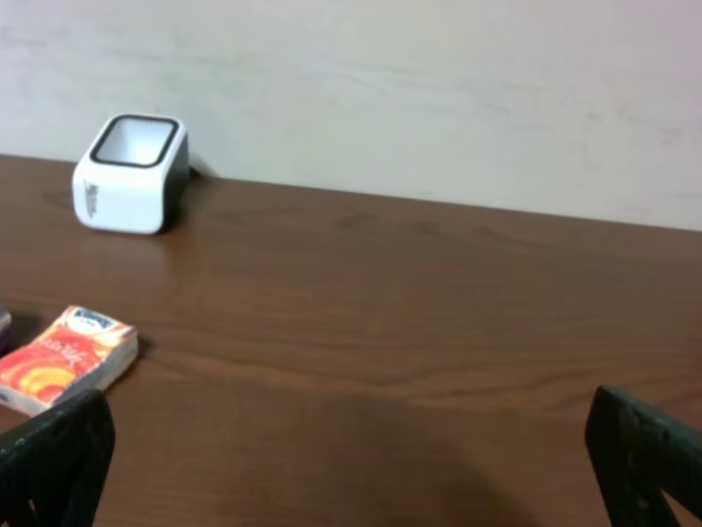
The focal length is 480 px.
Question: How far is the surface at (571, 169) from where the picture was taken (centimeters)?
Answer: 57.2 cm, roughly.

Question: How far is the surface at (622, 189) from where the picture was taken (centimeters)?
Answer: 58.3 cm, roughly.

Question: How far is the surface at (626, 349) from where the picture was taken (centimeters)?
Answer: 38.6 cm, roughly.

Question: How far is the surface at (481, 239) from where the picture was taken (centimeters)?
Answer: 52.6 cm, roughly.

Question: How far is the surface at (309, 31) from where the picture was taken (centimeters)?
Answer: 50.4 cm, roughly.

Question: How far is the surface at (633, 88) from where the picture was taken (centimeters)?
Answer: 52.4 cm, roughly.

